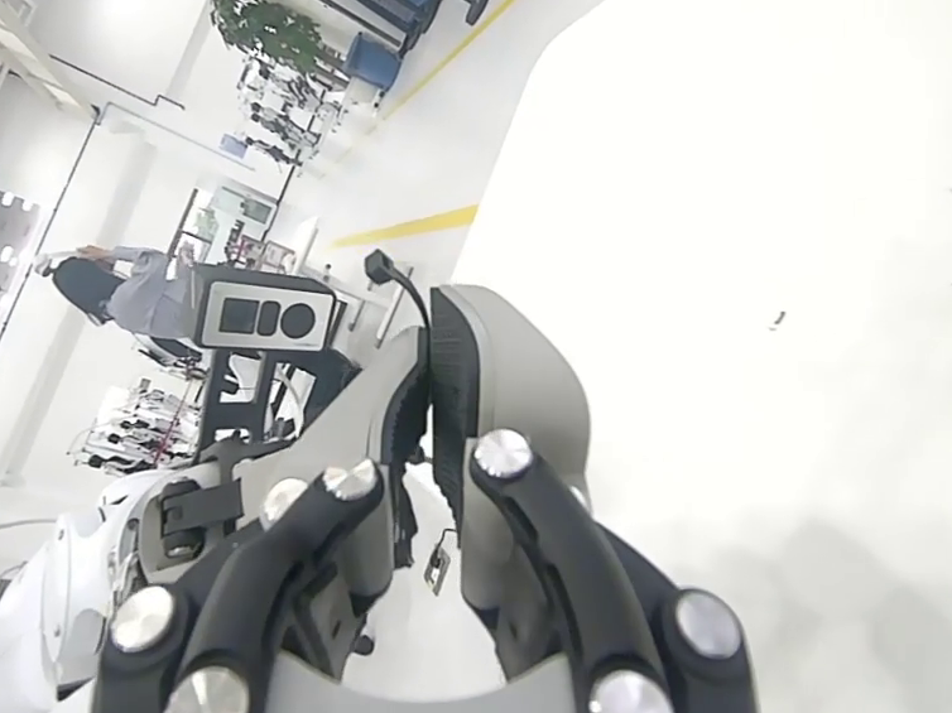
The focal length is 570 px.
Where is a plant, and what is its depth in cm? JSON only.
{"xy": [254, 25], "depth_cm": 485.2}
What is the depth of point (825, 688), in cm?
23.0
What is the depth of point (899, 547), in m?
0.225
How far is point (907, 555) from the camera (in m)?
0.222
